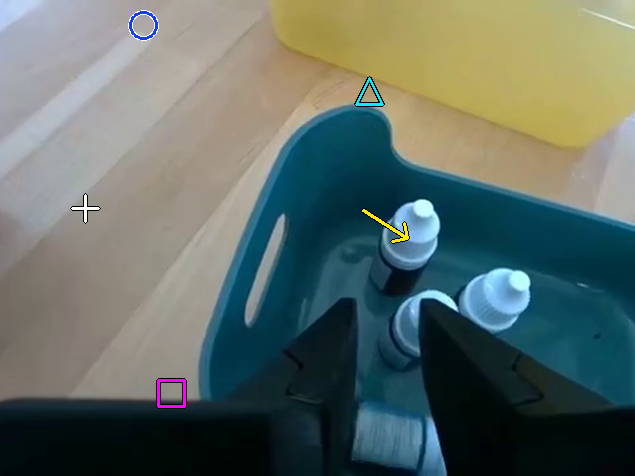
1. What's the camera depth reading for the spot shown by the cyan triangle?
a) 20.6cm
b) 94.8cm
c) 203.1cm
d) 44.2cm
a
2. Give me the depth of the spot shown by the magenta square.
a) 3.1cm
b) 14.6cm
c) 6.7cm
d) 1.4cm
b
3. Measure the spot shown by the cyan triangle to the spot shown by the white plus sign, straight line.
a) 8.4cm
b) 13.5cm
b
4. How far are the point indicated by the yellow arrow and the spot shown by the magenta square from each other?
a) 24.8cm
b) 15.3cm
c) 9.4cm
c
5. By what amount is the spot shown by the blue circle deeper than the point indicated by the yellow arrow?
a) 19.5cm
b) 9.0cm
b
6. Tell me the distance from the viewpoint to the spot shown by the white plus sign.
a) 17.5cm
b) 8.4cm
a
